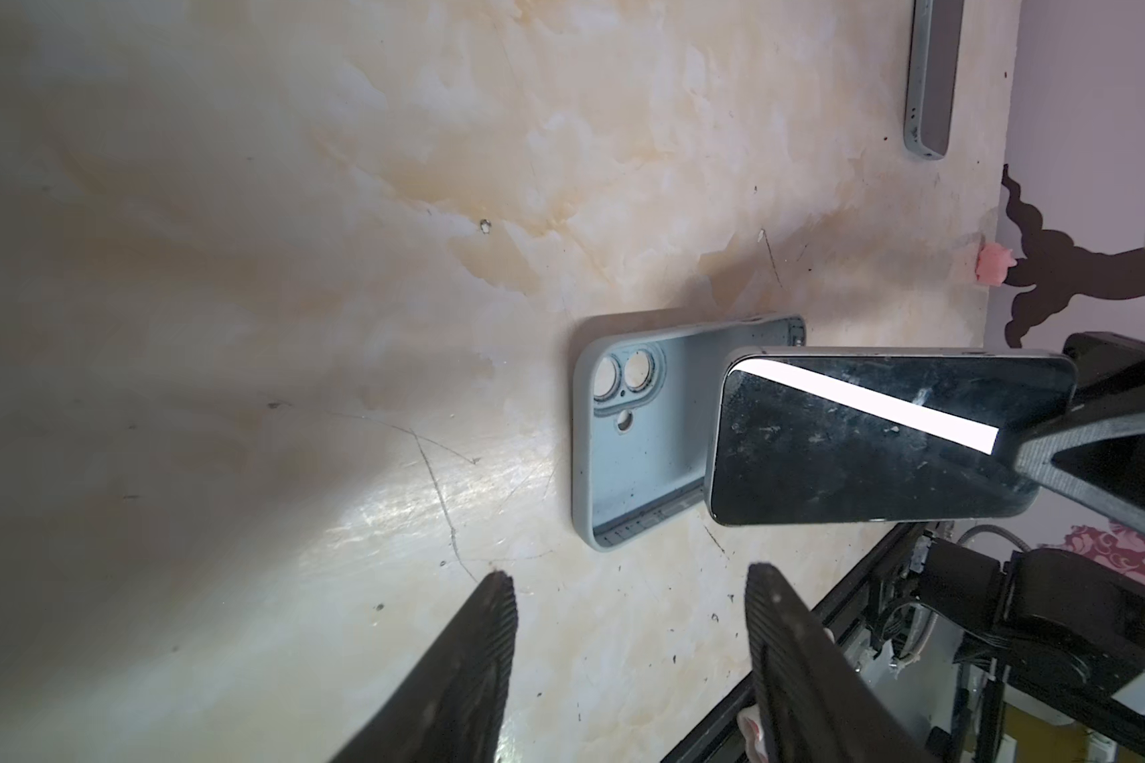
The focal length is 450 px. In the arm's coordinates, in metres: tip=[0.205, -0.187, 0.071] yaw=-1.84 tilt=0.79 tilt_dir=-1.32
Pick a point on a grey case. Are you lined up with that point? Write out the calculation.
Grey case: at (641, 454)
Going straight down, the gripper lands at: (492, 499)
Gap right in the picture: about 0.063 m
Gap up in the picture: about 0.000 m
Picture right, in the arm's axes = (cos(yaw), sin(yaw)) = (cos(-1.84), sin(-1.84)) = (-0.266, -0.964)
Picture up, in the arm's axes = (-sin(yaw), cos(yaw)) = (0.964, -0.266)
Move = gap right * picture right + gap up * picture up = 0.063 * (-0.266, -0.964) + 0.000 * (0.964, -0.266) = (-0.017, -0.061) m
Goal = tip + move = (0.205, -0.187) + (-0.017, -0.061) = (0.188, -0.248) m
Distance to move = sqrt((-0.017)^2 + (-0.061)^2) = 0.063 m
Lined up (within 0.02 m)? 0.063 >= 0.02, so no
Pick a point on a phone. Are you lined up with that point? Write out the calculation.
Phone: at (851, 435)
Going straight down, the gripper lands at: (492, 499)
Gap right in the picture: about 0.119 m
Gap up in the picture: about 0.009 m
Picture right, in the arm's axes = (cos(yaw), sin(yaw)) = (cos(-1.84), sin(-1.84)) = (-0.266, -0.964)
Picture up, in the arm's axes = (-sin(yaw), cos(yaw)) = (0.964, -0.266)
Move = gap right * picture right + gap up * picture up = 0.119 * (-0.266, -0.964) + 0.009 * (0.964, -0.266) = (-0.023, -0.117) m
Goal = tip + move = (0.205, -0.187) + (-0.023, -0.117) = (0.182, -0.304) m
Distance to move = sqrt((-0.023)^2 + (-0.117)^2) = 0.119 m
Lined up (within 0.02 m)? 0.119 >= 0.02, so no
